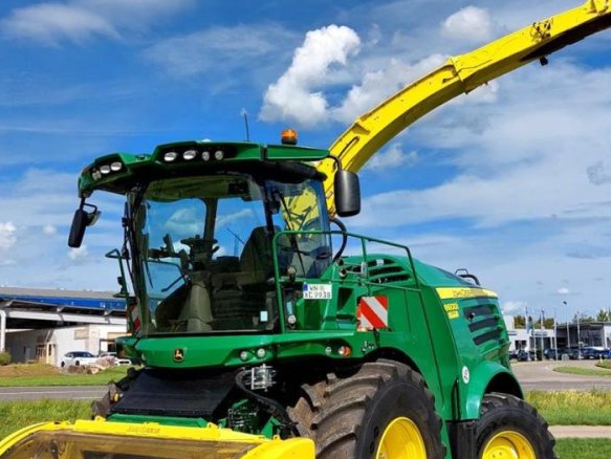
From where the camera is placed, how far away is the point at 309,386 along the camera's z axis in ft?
17.9

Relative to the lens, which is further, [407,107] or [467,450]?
[407,107]

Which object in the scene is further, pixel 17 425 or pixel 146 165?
pixel 17 425

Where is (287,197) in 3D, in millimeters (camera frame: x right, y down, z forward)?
(-138, -248, 5996)

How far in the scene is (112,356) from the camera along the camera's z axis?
56445 millimetres

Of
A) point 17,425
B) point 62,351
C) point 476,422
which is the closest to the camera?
point 476,422

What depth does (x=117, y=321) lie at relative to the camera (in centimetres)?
6878

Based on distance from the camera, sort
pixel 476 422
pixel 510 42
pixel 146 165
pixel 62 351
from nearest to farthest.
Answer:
1. pixel 146 165
2. pixel 476 422
3. pixel 510 42
4. pixel 62 351

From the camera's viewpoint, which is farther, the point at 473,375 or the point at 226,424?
the point at 473,375

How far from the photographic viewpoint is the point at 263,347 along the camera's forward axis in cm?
533

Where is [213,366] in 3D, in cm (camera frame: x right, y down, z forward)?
(-65, 97, 544)

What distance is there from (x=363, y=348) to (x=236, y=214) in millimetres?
1391

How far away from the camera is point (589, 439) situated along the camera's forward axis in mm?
13388

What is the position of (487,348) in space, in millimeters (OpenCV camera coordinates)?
(1948, 1271, 8160)

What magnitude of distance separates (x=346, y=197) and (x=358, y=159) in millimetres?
6414

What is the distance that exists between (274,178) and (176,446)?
2.18m

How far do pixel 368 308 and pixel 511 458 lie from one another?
2.57 meters

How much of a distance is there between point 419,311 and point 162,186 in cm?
259

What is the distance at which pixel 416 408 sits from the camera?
18.8ft

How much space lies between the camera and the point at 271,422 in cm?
526

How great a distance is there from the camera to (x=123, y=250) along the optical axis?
6.39 metres

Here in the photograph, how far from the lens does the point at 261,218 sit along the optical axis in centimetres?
578

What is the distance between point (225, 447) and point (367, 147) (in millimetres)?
7959
